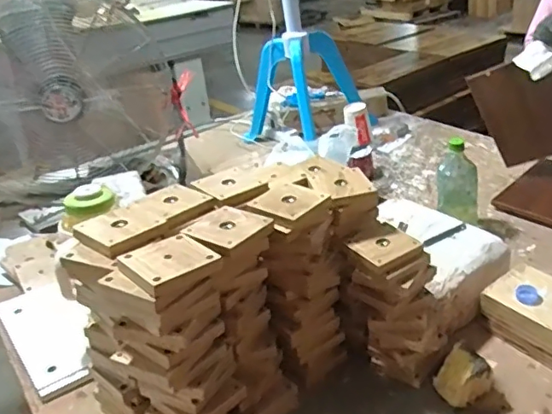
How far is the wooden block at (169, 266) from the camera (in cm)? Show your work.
Edge pixels: (116, 263), (221, 258)
True size ≈ 11.5 cm
Size in pixels = √((221 - 116)² + (263 - 258)²) = 105 px
Focal length ≈ 550 px
Distance = focal length · true size / size in pixels = 550 · 11.5 / 105 = 60.2 cm
